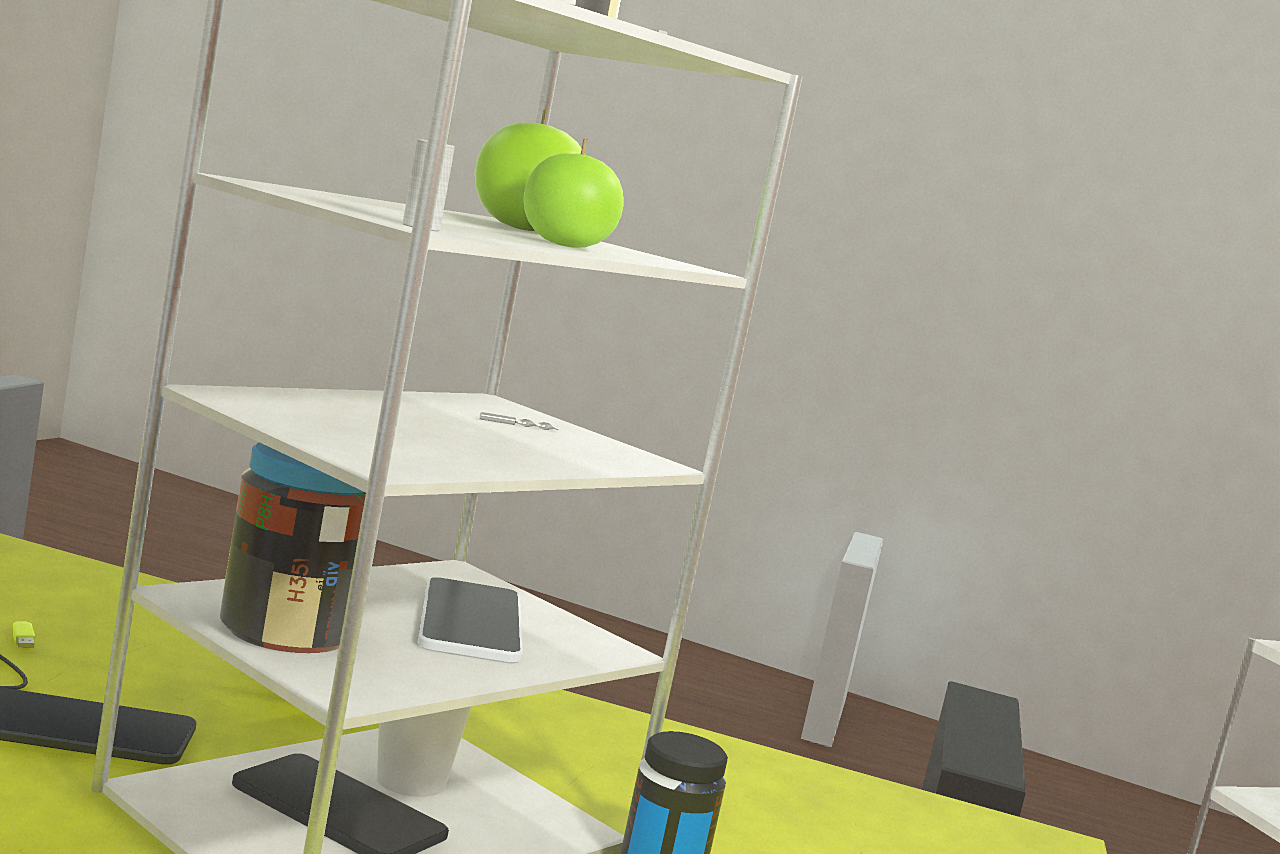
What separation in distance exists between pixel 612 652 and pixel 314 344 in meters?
3.860

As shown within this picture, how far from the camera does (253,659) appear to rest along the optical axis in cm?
90.2

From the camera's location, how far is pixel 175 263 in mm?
942

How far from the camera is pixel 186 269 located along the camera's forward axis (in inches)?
193.47

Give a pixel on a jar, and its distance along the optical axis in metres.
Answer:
(676, 796), 1.001 metres

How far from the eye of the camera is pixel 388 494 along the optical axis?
0.822m

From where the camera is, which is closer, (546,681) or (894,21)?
(546,681)

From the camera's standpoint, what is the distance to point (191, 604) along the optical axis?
3.199ft

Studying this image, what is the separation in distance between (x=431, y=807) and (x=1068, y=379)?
3.115 metres

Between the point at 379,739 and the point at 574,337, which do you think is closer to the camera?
the point at 379,739

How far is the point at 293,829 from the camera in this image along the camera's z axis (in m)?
0.994

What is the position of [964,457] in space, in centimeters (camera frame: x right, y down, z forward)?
(87.5, 8.2, 400.3)

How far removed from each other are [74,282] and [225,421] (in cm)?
449.5

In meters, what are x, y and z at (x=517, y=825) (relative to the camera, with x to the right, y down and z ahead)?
(-0.088, 0.286, 1.067)

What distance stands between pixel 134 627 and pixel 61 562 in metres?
0.178

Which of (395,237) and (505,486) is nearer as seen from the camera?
(395,237)

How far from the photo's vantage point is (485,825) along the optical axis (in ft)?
3.467

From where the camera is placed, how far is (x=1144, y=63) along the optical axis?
3.750 metres
